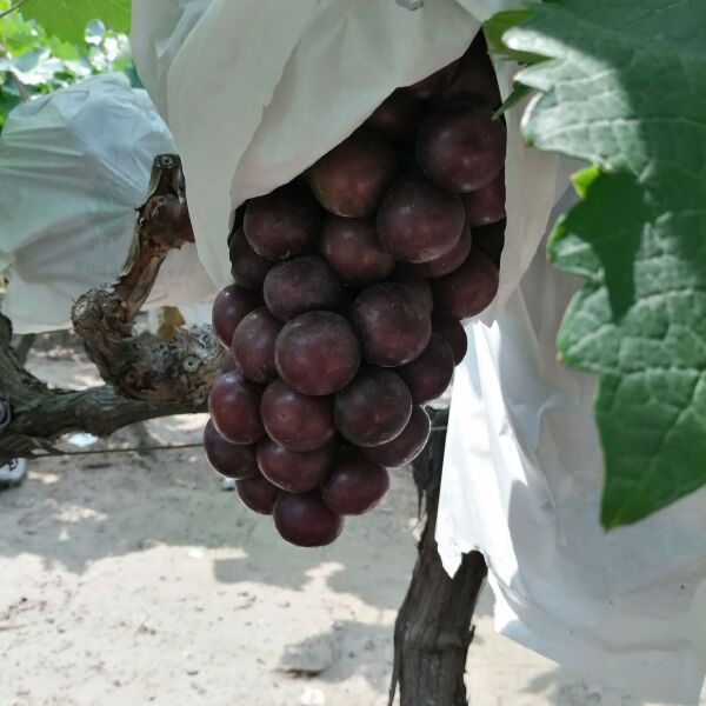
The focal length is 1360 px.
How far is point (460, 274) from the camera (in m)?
0.497
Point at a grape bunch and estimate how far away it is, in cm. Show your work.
Pixel: (359, 302)
Opposite edges: (264, 511), (479, 38)
Size in the image = √((479 − 264)² + (511 − 38)²) = 520 px
Physical size ≈ 18.0 cm
Depth = focal length × physical size ÷ size in the image = 1360 × 18.0 ÷ 520 = 47.1 cm
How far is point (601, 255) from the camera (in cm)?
33.8
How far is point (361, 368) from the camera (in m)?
0.469
